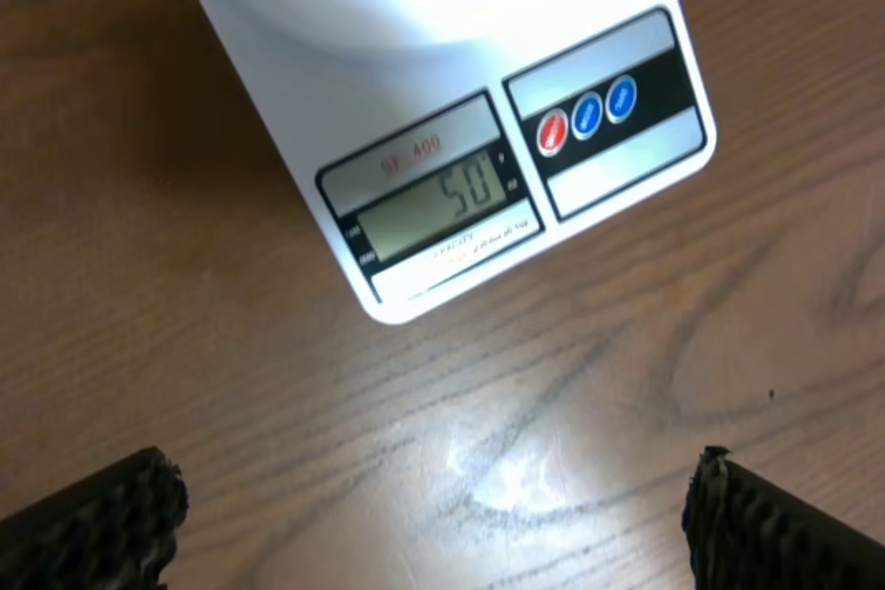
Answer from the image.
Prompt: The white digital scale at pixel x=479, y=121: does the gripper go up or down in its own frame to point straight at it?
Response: up

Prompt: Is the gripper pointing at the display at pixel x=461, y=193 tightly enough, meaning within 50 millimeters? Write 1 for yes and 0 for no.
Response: 1

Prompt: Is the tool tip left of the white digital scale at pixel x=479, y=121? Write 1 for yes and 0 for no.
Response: 1

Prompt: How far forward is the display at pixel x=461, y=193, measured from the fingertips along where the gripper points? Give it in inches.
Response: 4.6 inches

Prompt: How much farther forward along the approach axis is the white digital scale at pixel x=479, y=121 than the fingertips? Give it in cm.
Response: 12.5 centimeters

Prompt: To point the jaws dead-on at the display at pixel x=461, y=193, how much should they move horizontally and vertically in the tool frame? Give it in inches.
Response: right 0.3 inches and up 0.9 inches

